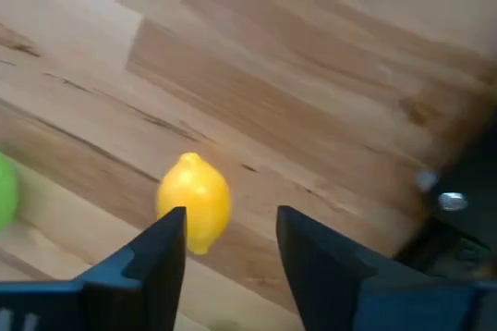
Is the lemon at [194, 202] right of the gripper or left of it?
Left

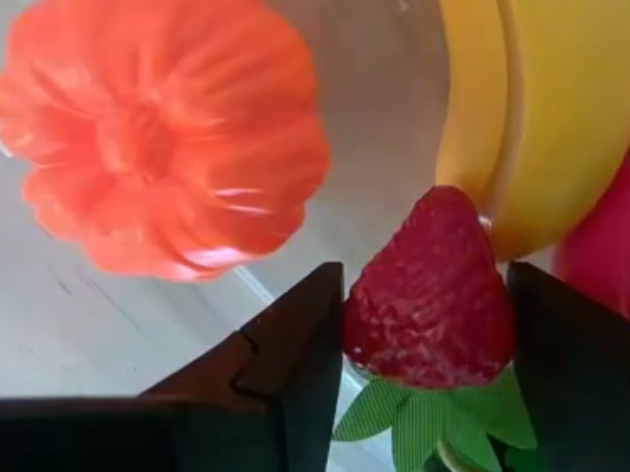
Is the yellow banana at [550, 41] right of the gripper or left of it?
Right

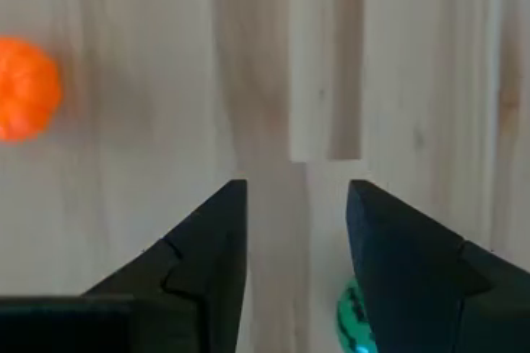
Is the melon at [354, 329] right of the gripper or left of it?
Right

